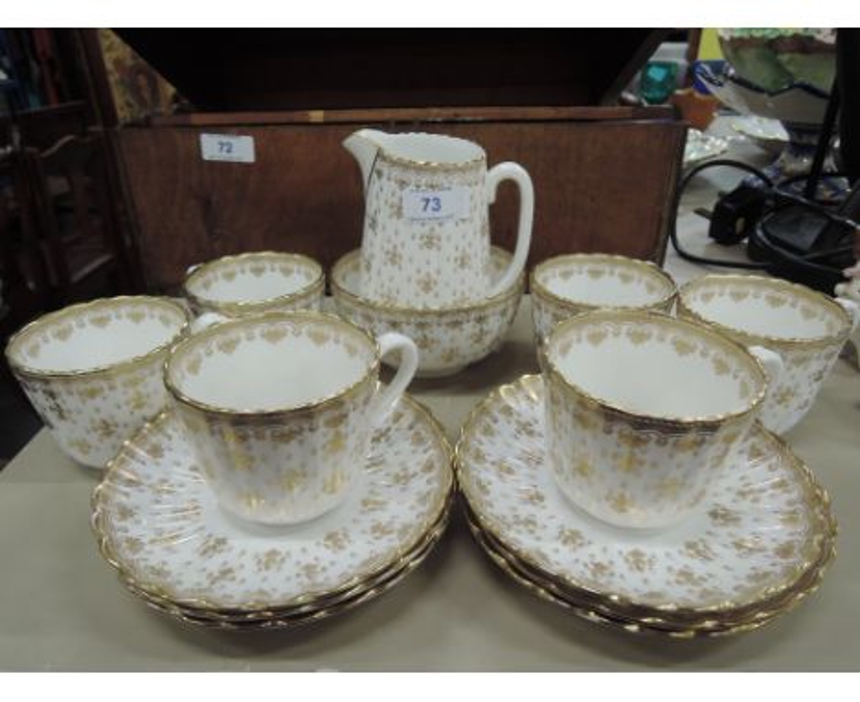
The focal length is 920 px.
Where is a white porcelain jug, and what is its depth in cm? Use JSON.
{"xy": [432, 219], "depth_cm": 46.2}
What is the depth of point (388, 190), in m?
0.46
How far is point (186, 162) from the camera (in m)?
0.58
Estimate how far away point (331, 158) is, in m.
0.57
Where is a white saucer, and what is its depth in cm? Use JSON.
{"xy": [634, 563], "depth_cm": 35.4}
